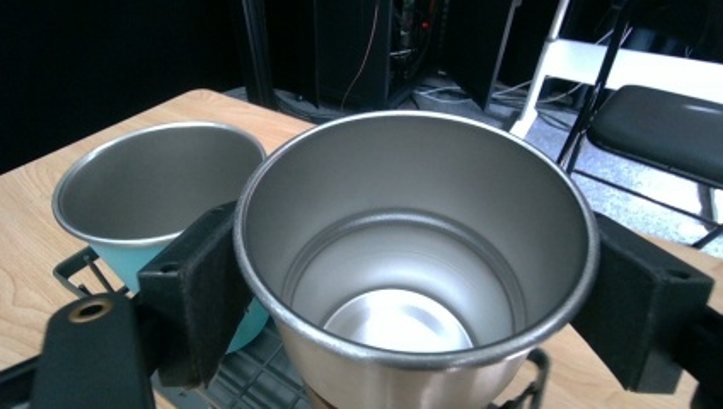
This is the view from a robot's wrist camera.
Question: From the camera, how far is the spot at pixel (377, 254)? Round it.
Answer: 5 inches

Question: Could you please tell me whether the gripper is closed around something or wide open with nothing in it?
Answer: Closed around something

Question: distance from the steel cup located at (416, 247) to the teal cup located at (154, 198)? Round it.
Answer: 6 inches

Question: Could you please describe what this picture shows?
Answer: A black gripper holds a silver metal cup above a wooden table, with a teal metal cup in a dark rack to the left and chairs in the background.

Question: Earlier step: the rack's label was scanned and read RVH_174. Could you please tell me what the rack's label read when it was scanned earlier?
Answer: RVH_174

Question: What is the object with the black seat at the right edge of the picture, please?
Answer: A folding chair

